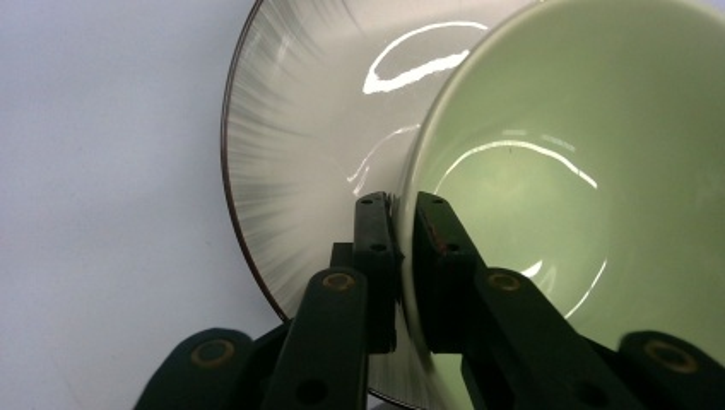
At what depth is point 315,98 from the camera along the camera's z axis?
5.22 inches

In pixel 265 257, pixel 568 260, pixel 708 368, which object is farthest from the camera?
pixel 568 260

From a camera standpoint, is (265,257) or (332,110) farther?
(332,110)

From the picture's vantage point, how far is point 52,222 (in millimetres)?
123

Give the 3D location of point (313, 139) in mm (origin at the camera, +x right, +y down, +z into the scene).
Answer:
(-18, -24, 134)

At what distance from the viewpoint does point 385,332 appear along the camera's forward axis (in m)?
0.078

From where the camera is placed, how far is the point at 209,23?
0.446ft

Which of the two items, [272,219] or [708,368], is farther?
[272,219]

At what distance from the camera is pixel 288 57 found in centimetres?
12.3

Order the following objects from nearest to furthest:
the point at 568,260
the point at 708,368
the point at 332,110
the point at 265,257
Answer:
the point at 708,368, the point at 265,257, the point at 332,110, the point at 568,260

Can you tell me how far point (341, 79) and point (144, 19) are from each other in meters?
0.073

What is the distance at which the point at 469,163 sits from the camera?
14.6cm

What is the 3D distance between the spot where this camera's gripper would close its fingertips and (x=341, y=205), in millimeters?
30

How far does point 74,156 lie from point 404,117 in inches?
4.60

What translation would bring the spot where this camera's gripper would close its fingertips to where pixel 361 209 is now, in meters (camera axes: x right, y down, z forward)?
(-0.010, -0.006, -0.016)

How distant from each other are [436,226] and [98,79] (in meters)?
0.126

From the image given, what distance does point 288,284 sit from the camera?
0.386ft

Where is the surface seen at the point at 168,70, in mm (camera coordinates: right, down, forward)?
(-70, -48, 132)

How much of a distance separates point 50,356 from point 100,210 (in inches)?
1.96

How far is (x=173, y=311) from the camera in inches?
5.12

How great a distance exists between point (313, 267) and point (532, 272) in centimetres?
9.6

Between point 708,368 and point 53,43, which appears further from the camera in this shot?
point 53,43

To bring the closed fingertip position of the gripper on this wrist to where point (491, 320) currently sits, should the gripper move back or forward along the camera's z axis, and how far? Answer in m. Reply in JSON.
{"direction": "back", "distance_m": 0.051}

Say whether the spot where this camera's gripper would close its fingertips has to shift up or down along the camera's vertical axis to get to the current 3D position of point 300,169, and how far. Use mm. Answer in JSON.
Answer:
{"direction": "up", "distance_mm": 20}

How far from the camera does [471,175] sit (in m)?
0.148

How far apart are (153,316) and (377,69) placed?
0.396 ft

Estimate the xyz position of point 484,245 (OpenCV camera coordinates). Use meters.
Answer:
(0.050, 0.016, 0.152)
